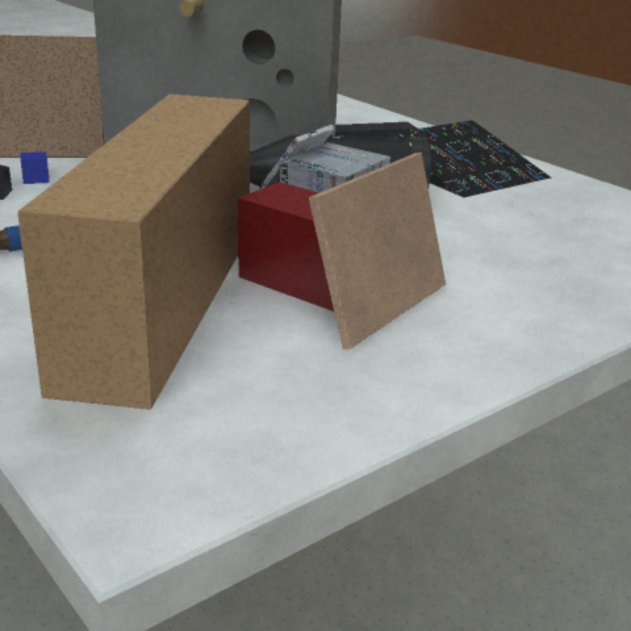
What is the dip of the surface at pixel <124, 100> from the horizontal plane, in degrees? 90
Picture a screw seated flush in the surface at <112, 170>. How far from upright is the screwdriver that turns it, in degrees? 0
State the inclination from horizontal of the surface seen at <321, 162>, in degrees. 0
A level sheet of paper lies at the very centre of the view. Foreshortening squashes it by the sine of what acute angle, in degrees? 27
